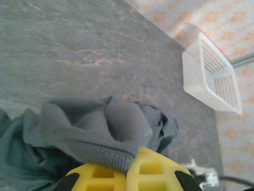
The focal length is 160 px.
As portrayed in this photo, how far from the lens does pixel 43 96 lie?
289 mm

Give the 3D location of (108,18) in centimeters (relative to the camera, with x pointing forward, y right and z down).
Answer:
(45.3, -4.9, -22.5)

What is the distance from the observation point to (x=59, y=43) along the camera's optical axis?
0.34m

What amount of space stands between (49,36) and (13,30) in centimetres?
6.2

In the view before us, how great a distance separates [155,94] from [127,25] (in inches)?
9.39

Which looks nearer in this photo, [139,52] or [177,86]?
[139,52]

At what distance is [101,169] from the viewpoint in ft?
0.24

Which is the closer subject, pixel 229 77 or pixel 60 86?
pixel 60 86

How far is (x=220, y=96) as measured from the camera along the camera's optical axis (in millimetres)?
770

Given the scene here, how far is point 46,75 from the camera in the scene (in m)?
0.30

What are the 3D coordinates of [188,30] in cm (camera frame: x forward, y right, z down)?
(63.2, 25.9, -26.6)

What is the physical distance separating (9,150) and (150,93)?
14.78 inches

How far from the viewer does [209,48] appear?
0.68 meters

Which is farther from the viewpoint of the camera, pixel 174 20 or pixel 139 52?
pixel 174 20

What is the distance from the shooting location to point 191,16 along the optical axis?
0.57m

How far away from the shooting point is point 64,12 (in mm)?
364
